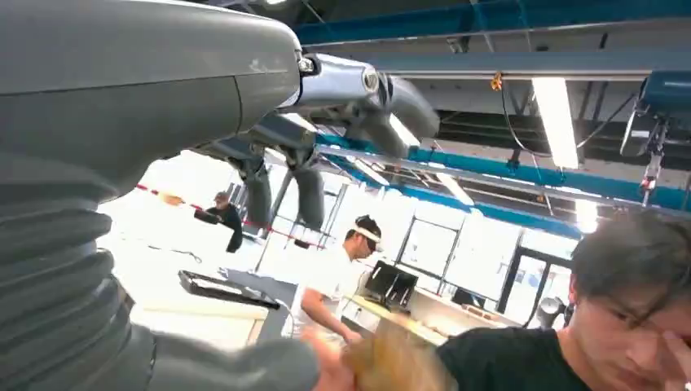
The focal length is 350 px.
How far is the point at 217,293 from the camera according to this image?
19.29 inches

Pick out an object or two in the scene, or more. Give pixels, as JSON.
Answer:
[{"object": "card", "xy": [393, 360]}]
